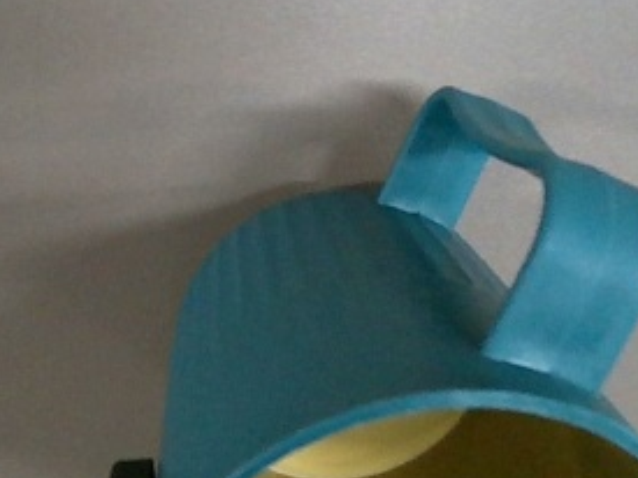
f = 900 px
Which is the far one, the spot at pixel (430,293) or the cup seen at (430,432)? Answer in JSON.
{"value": "cup seen at (430,432)"}
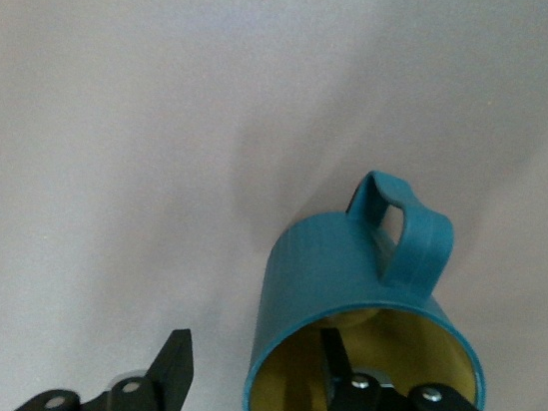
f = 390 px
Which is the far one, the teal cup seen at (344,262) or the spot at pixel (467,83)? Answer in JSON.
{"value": "spot at pixel (467,83)"}
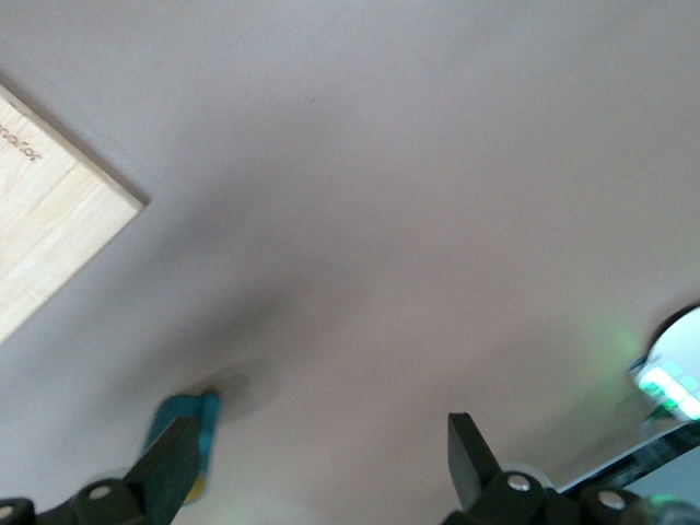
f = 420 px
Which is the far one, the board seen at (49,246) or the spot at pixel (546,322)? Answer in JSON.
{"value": "spot at pixel (546,322)"}
